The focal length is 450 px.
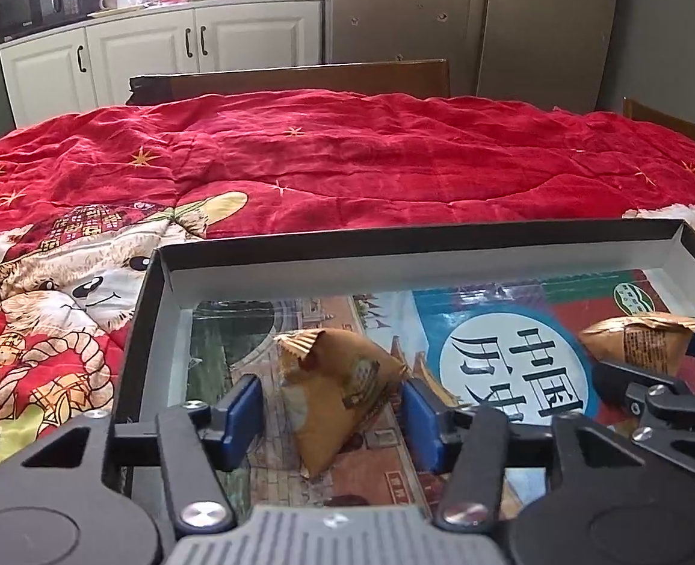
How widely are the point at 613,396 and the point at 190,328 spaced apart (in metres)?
0.195

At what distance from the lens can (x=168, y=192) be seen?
306 millimetres

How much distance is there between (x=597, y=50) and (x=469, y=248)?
1.421 m

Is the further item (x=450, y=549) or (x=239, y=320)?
(x=239, y=320)

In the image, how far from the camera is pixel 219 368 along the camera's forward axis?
7.26 inches

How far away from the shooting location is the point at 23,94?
1.405 m

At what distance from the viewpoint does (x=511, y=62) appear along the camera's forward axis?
119.4cm

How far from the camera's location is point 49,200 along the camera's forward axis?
29.4 cm

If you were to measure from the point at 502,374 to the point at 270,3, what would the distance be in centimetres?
158.6

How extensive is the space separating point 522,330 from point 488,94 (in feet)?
4.146

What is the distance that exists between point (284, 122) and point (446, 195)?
0.171 meters

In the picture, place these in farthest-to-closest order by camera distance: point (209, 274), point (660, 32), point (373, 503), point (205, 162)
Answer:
point (660, 32)
point (205, 162)
point (209, 274)
point (373, 503)

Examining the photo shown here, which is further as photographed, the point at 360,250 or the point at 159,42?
the point at 159,42

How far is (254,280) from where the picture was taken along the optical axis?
209 millimetres

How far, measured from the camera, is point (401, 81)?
576mm

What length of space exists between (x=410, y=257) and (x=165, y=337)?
0.396 feet

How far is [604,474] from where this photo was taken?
6.5cm

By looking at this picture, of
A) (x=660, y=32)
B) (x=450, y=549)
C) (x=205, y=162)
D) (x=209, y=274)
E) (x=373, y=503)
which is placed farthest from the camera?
(x=660, y=32)

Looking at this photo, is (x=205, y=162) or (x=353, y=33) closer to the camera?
(x=205, y=162)

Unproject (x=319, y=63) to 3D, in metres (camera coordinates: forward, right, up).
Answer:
(1.500, -0.098, 0.800)

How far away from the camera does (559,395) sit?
0.181m

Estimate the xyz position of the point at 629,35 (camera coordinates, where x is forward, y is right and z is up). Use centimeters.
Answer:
(110.3, 94.3, 81.6)

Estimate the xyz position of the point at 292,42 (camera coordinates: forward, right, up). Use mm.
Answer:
(1446, -194, 866)
